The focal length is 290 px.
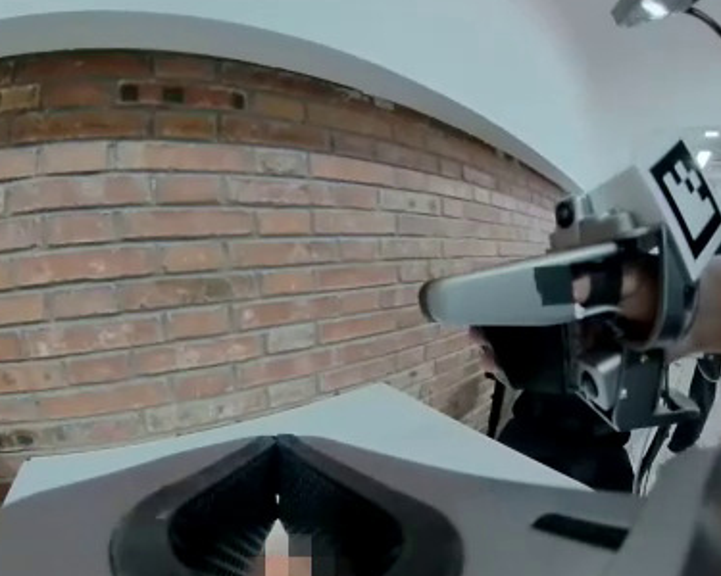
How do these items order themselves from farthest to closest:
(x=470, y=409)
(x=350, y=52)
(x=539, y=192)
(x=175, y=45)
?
(x=539, y=192), (x=470, y=409), (x=350, y=52), (x=175, y=45)

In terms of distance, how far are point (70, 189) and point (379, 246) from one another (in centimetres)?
63.0

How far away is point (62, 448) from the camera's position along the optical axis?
0.936 feet

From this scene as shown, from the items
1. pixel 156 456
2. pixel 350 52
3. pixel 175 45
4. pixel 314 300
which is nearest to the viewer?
pixel 175 45

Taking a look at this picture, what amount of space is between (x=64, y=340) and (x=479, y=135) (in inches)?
45.46

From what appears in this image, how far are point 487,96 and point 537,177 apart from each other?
784 mm

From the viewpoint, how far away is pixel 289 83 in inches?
20.09

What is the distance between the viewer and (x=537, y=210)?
1360 mm

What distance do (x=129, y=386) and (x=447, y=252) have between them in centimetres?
86.0

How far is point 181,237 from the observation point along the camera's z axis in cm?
41.6

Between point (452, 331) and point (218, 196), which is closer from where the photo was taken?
point (218, 196)

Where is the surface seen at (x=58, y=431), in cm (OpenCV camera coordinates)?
(-49.4, 24.8, 28.4)

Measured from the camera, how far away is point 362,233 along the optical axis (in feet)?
2.17

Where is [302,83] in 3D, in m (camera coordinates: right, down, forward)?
(-0.097, -0.427, 0.529)

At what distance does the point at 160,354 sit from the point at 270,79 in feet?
1.85

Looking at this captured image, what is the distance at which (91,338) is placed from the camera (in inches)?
12.90

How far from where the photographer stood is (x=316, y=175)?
1.880ft

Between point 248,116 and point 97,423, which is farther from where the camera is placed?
point 248,116

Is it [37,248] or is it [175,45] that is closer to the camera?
[37,248]

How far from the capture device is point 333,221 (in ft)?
2.00

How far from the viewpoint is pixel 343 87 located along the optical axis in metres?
0.59

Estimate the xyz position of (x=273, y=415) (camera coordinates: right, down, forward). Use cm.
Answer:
(-16.9, 26.7, 54.6)

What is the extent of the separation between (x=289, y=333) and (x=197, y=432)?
0.889 ft
